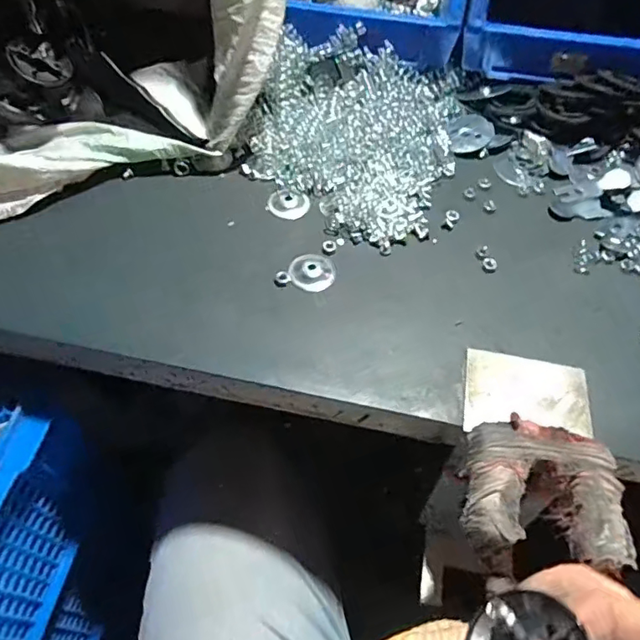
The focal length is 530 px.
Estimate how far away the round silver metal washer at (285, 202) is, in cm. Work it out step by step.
Endpoints: (266, 204), (310, 204)
Actual size: about 3.6 cm
Size in pixels = 310 - 266 = 44 px
Distance = focal length * actual size / size in pixels = 530 * 3.6 / 44 = 43.4 cm
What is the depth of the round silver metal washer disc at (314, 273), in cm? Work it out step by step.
Endpoints: (288, 273), (335, 273)
Actual size: about 3.5 cm
Size in pixels = 335 - 288 = 47 px
Distance = focal length * actual size / size in pixels = 530 * 3.5 / 47 = 39.5 cm
